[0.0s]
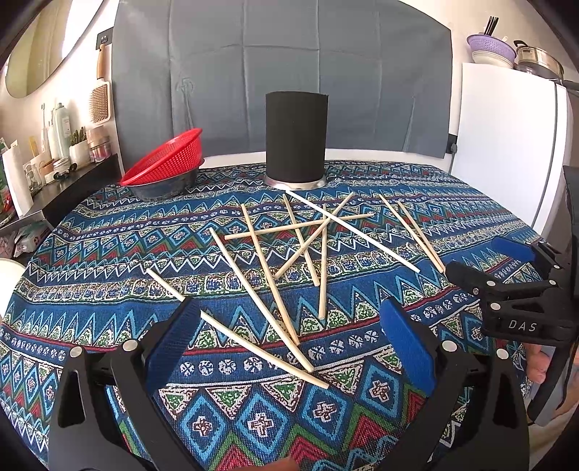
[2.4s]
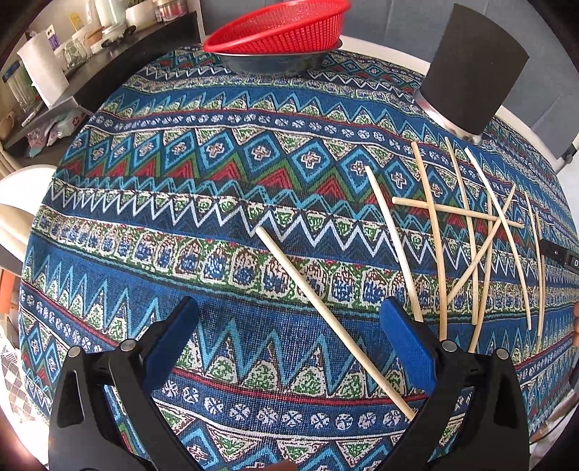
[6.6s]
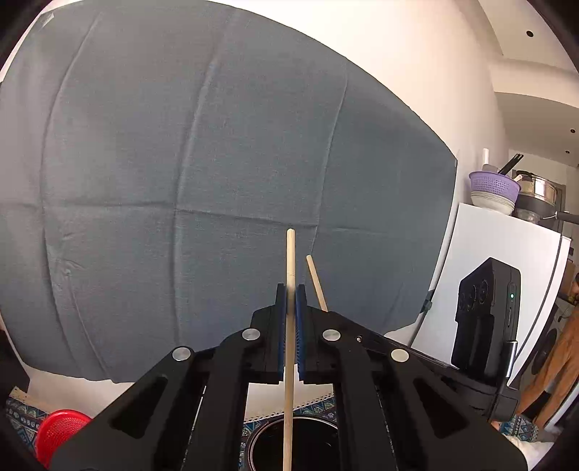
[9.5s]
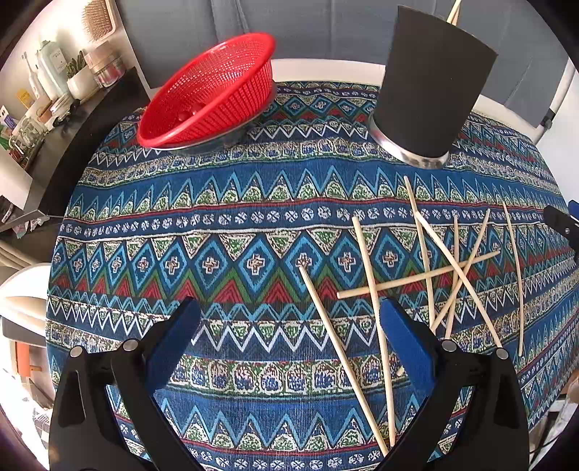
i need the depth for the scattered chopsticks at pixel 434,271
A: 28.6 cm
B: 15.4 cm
B
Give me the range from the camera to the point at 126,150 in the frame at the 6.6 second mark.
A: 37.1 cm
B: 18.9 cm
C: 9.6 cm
B
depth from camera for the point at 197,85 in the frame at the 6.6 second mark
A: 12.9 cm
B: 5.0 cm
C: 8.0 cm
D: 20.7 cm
D
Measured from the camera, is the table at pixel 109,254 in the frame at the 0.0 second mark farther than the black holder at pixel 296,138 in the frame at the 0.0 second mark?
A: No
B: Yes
A
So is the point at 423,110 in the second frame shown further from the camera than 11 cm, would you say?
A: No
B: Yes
B
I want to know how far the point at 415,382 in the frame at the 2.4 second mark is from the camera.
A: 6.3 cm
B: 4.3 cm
A
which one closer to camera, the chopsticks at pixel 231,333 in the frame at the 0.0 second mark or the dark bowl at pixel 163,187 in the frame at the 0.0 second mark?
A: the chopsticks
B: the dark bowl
A
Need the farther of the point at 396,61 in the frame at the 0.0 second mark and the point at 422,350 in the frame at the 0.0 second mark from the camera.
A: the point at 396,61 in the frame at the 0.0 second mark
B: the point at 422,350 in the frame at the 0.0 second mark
A
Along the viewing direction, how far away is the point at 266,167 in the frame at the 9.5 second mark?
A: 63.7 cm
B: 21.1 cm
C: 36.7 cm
B
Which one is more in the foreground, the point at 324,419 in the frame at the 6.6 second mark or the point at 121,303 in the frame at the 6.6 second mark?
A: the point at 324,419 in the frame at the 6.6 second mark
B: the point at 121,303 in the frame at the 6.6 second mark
A
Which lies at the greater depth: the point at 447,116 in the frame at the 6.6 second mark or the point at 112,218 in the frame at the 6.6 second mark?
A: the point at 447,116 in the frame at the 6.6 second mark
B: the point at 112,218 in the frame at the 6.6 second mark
A
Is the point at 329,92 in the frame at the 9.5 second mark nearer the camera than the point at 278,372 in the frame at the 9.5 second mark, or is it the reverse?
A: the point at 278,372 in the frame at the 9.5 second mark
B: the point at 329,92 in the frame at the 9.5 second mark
A
